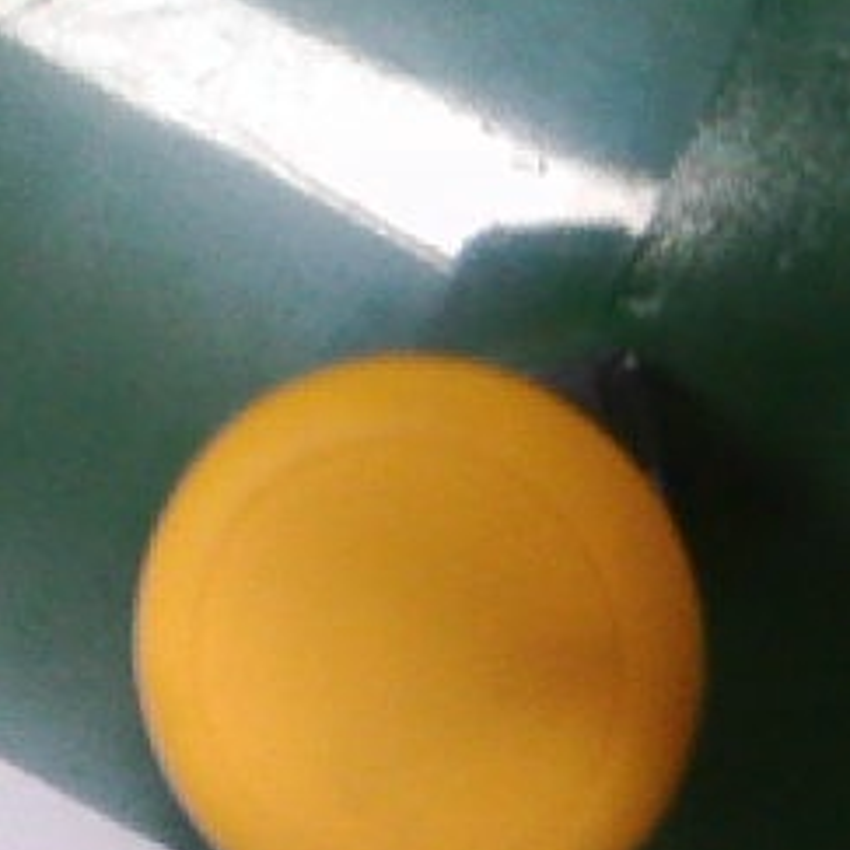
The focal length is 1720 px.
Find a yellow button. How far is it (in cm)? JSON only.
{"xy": [414, 631], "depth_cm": 11.1}
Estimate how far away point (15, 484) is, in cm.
19.6
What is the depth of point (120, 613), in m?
0.195
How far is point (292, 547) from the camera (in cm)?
11.3
